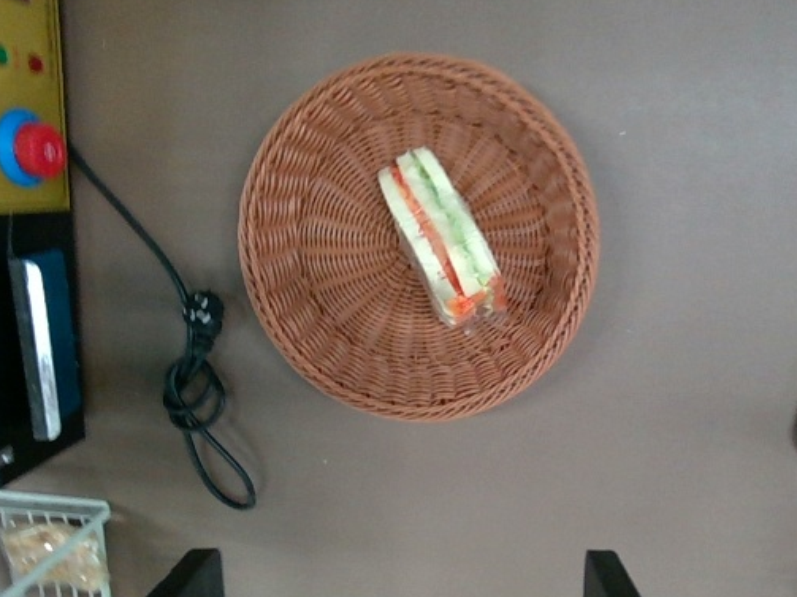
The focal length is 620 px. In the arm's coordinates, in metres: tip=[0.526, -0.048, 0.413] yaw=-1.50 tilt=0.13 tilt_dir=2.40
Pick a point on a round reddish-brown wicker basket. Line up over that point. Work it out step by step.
Round reddish-brown wicker basket: pixel (324, 290)
Spot straight below the gripper: (477, 316)
Offset right in the picture ≈ -0.140 m
Offset up in the picture ≈ 0.017 m
Picture right, in the arm's axes = (cos(yaw), sin(yaw)) = (cos(-1.50), sin(-1.50)) = (0.071, -0.997)
Picture up, in the arm's axes = (-sin(yaw), cos(yaw)) = (0.997, 0.071)
Move = offset right × picture right + offset up × picture up = -0.140 × (0.071, -0.997) + 0.017 × (0.997, 0.071) = (0.007, 0.141) m
Target = tip + move = (0.526, -0.048) + (0.007, 0.141) = (0.533, 0.093) m
Distance to move = √(0.007² + 0.141²) = 0.141 m
Lined up to begin with (within 0.02 m)? 0.141 ≥ 0.02, so no
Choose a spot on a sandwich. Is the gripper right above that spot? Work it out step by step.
Sandwich: pixel (441, 236)
Spot straight below the gripper: (477, 316)
Offset right in the picture ≈ -0.024 m
Offset up in the picture ≈ 0.069 m
Picture right, in the arm's axes = (cos(yaw), sin(yaw)) = (cos(-1.50), sin(-1.50)) = (0.071, -0.997)
Picture up, in the arm's axes = (-sin(yaw), cos(yaw)) = (0.997, 0.071)
Move = offset right × picture right + offset up × picture up = -0.024 × (0.071, -0.997) + 0.069 × (0.997, 0.071) = (0.067, 0.029) m
Target = tip + move = (0.526, -0.048) + (0.067, 0.029) = (0.593, -0.019) m
Distance to move = √(0.067² + 0.029²) = 0.073 m
Lined up (within 0.02 m)? 0.073 ≥ 0.02, so no
